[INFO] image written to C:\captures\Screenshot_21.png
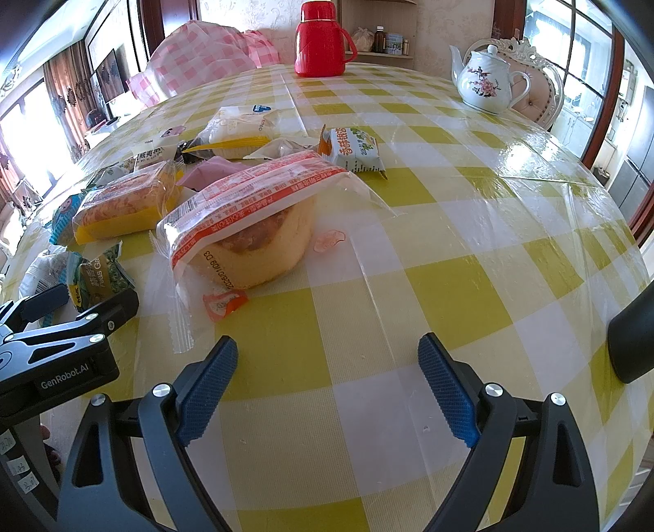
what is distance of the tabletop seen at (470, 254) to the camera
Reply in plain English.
Close to 15.3 cm.
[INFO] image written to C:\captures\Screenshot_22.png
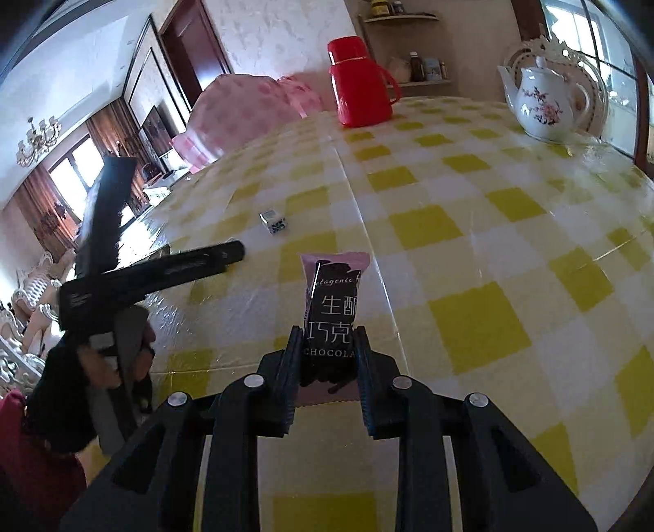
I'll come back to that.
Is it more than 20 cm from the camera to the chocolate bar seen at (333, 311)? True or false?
False.
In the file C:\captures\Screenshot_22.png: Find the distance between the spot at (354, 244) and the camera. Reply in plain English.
Roughly 22.7 cm from the viewpoint.
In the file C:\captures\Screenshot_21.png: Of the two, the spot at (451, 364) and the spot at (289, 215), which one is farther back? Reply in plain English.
The spot at (289, 215) is further.
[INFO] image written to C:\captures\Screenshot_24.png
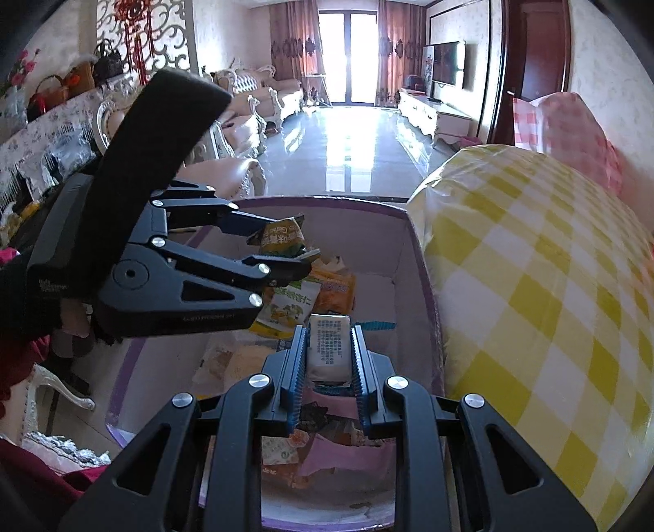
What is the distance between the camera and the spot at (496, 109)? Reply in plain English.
Its depth is about 176.1 cm.
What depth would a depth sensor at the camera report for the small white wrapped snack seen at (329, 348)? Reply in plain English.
Its depth is about 11.8 cm.
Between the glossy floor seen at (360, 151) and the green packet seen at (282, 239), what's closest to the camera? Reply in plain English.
Closer: the green packet
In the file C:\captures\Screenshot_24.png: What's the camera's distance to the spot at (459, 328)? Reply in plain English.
Roughly 17.1 cm from the viewpoint.
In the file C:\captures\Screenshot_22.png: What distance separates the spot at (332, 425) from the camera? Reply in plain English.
Its depth is about 12.3 cm.
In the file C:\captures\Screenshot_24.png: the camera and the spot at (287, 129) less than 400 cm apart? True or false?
True.
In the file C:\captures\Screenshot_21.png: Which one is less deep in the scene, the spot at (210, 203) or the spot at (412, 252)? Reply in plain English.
The spot at (210, 203) is closer to the camera.
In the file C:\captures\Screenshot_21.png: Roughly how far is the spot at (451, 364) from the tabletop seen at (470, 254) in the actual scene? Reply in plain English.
About 9.9 cm.
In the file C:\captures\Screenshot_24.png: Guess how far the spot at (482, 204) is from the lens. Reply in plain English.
It's roughly 28.7 cm from the lens.
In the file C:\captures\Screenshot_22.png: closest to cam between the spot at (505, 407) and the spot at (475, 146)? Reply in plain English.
The spot at (505, 407) is closer.
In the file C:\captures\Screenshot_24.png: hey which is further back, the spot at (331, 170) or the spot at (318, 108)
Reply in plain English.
The spot at (318, 108) is the farther one.
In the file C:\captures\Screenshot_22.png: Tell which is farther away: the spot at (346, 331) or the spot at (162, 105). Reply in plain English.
Probably the spot at (162, 105).
